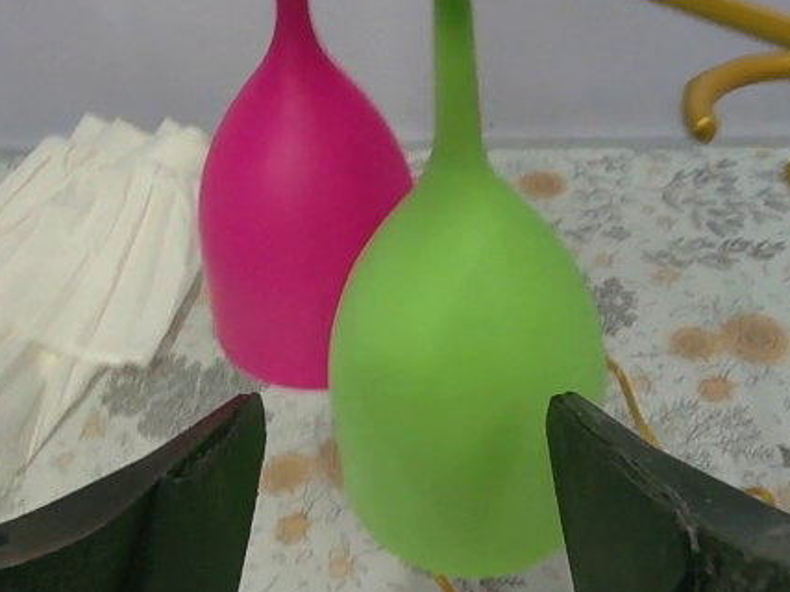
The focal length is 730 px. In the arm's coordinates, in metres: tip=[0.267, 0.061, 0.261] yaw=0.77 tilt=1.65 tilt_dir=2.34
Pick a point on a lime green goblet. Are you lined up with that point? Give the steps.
Lime green goblet: at (467, 324)
Going straight down, the gripper lands at: (437, 573)
Error right in the image ≈ 0.014 m
Error up in the image ≈ 0.023 m
Image right, in the arm's axes = (cos(yaw), sin(yaw)) = (cos(0.77), sin(0.77)) = (0.718, 0.696)
Image up, in the arm's axes = (-sin(yaw), cos(yaw)) = (-0.696, 0.718)
Move = error right × image right + error up × image up = 0.014 × (0.718, 0.696) + 0.023 × (-0.696, 0.718) = (-0.006, 0.026) m
Goal = tip + move = (0.267, 0.061) + (-0.006, 0.026) = (0.261, 0.087) m
Length of the move = √((-0.006)² + 0.026²) = 0.027 m
Lined up (within 0.02 m)? 0.027 ≥ 0.02, so no
